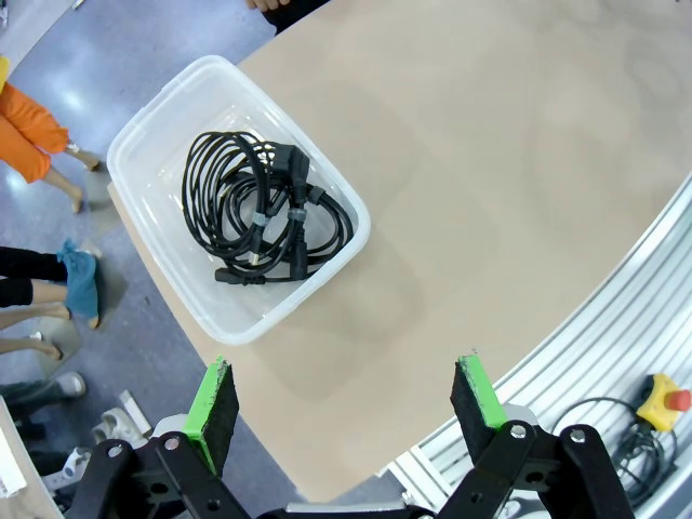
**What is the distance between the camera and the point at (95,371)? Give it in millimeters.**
1501 mm or so.

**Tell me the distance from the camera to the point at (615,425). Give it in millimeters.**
It's roughly 532 mm from the lens.

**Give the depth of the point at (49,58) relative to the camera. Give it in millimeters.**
Roughly 1923 mm from the viewpoint.

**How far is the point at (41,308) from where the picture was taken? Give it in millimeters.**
1390 mm, roughly.

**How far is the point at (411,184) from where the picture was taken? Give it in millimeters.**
It's 491 mm away.

